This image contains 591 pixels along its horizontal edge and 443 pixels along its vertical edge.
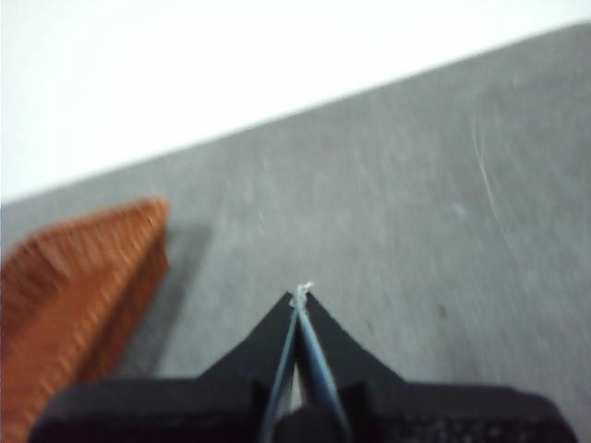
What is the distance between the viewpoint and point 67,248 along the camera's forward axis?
477 millimetres

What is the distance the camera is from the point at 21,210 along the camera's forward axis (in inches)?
30.06

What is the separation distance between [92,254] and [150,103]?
1.142ft

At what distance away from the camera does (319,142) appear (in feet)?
1.983

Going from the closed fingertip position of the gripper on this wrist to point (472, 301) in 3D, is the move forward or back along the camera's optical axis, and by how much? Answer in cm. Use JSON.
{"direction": "forward", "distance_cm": 16.2}

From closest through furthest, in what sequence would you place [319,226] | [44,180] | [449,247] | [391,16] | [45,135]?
[449,247] < [319,226] < [391,16] < [45,135] < [44,180]

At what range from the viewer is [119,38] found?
67.0cm

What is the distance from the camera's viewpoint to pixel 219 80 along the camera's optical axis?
0.707 m

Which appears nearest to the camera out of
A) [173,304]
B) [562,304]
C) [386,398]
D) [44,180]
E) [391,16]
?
[386,398]

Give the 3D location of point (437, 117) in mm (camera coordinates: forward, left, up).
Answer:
(550, -177, 135)

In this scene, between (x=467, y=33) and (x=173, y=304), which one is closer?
(x=173, y=304)

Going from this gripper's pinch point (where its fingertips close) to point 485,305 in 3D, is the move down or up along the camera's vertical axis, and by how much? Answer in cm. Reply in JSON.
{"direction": "down", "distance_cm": 3.3}

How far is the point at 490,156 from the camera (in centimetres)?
43.8

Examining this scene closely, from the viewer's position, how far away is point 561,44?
615 millimetres

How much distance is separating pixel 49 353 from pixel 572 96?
618mm

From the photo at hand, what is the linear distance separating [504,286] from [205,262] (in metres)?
0.282

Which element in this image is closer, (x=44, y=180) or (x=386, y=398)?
(x=386, y=398)

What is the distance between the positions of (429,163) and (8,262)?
0.465 metres

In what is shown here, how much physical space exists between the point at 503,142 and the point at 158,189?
48.5 centimetres

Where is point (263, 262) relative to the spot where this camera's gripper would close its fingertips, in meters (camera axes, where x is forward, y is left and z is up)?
(0.269, 0.038, -0.015)

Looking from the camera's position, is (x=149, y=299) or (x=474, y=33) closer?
(x=149, y=299)

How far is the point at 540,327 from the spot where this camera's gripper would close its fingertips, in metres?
0.203

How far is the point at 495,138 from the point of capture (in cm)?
46.3

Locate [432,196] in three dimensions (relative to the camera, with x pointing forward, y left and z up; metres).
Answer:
(0.412, -0.128, 0.024)

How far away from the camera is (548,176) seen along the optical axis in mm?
382

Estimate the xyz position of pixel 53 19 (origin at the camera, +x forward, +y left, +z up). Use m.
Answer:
(0.653, 0.392, 0.315)

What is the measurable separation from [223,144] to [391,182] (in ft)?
1.230
